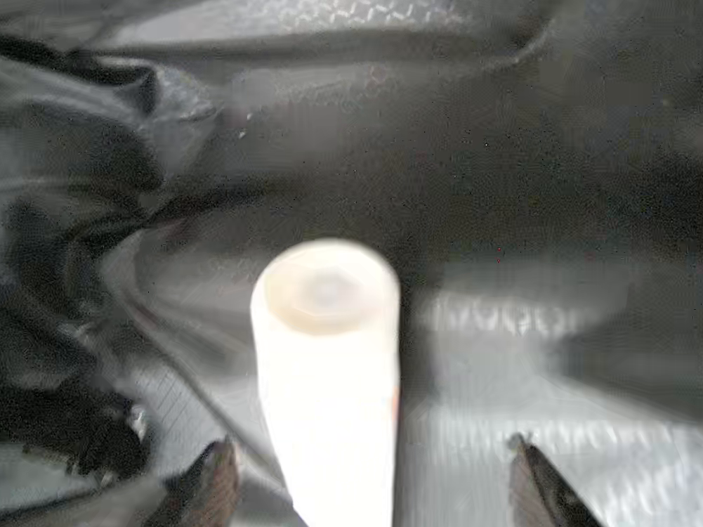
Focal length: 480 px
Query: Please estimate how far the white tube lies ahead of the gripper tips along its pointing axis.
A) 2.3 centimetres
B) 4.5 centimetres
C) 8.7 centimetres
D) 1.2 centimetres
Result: A)
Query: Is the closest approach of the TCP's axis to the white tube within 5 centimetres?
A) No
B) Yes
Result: B)
